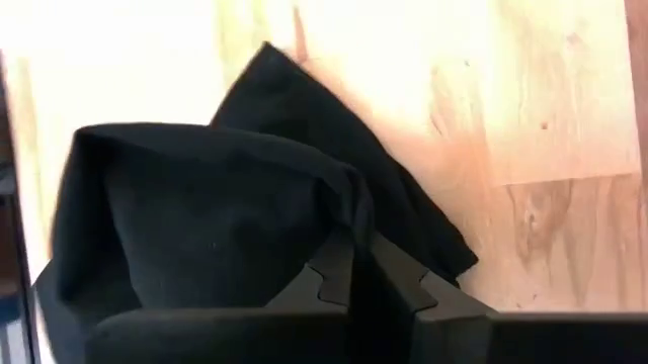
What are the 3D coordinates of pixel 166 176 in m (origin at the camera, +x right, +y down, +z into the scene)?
(-0.069, -0.004, 0.142)

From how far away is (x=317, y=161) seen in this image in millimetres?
123

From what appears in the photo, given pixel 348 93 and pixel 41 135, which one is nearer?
pixel 348 93

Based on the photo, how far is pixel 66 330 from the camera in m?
0.146

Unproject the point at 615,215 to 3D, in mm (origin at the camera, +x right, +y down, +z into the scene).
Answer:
(100, 11, 112)

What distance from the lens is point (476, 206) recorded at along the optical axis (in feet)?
0.421

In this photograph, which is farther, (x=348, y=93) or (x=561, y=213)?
(x=348, y=93)

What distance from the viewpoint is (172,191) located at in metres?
0.143

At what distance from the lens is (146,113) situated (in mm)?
191

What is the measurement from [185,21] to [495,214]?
182mm

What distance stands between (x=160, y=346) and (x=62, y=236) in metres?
0.144

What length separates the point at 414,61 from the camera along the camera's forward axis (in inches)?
5.30

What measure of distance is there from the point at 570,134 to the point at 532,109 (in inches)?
0.61

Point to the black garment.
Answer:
(334, 216)

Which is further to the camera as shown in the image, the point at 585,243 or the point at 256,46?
the point at 256,46

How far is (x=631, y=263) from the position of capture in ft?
0.364

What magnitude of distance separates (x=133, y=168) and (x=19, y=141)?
6.73 inches

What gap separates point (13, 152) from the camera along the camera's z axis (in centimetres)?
24.2
